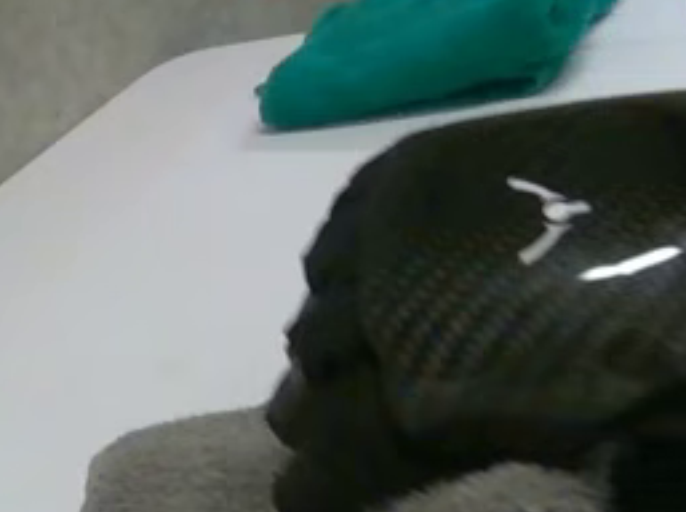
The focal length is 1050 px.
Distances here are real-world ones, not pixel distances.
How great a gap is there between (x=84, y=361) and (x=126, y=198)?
0.660 ft

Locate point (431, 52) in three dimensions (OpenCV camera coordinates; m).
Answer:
(0.052, -0.123, 0.628)

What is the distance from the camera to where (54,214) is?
72.4 centimetres

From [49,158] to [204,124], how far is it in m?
0.155

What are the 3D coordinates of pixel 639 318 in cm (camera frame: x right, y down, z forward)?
(5.7, 1.2, 21.4)

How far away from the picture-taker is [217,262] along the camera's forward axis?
56.8cm

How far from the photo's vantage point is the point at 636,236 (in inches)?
8.95

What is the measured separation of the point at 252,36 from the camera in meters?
1.116

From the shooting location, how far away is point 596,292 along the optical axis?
0.219m

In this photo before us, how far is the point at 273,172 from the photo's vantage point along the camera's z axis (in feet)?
2.130

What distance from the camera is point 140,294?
22.31 inches

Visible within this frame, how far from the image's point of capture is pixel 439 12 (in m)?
0.638

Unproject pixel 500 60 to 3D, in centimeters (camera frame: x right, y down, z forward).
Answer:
(9.0, -11.4, 61.0)

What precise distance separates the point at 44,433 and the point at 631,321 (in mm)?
331

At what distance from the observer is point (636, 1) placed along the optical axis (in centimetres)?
70.5
